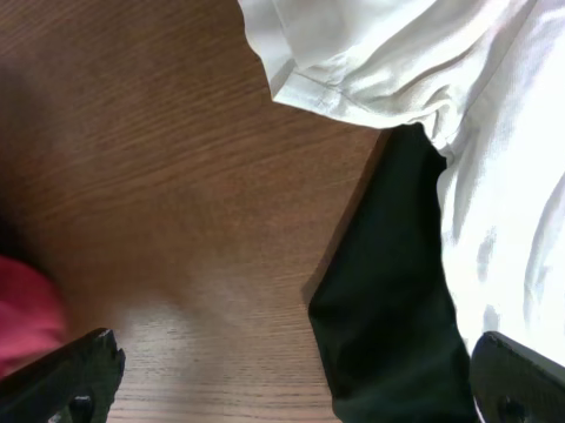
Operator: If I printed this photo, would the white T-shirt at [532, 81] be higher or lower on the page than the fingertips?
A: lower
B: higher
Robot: B: higher
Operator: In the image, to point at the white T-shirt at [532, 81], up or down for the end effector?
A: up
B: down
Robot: A: up
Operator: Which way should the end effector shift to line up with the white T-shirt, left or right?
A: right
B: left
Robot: A: right
